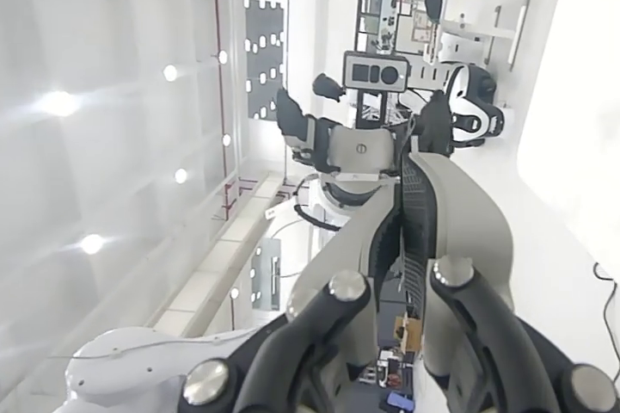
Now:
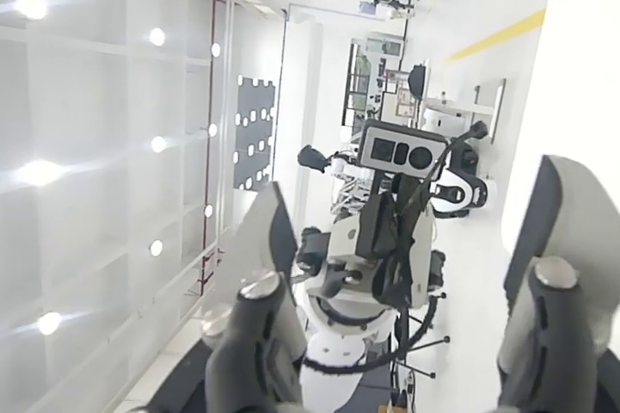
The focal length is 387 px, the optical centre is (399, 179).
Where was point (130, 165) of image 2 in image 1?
[145, 94]
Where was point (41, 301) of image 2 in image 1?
[82, 223]
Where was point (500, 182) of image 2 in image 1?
[519, 111]
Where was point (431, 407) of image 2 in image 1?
hidden
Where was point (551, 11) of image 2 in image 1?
out of view
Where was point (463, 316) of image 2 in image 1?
hidden
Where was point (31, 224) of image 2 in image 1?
[61, 152]
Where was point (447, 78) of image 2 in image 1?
out of view
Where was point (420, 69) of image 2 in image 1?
out of view
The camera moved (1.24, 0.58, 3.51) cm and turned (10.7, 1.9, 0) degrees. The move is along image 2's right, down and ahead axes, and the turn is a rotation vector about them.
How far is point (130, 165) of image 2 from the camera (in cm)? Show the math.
Match in image 1: (145, 94)
Lens distortion: small
With the camera's turn undone = (145, 94) rotated by (-10.7, -1.9, 0) degrees = (132, 167)
Parallax in x = 132 − 130 = 2 px, too small to triangulate
Estimated depth ≈ 562.4 cm
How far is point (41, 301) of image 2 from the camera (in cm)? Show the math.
Match in image 1: (82, 223)
Lens distortion: small
With the camera's turn undone = (82, 223) rotated by (-10.7, -1.9, 0) degrees = (46, 301)
Parallax in x = 46 − 41 = 5 px, too small to triangulate
Estimated depth ≈ 454.4 cm
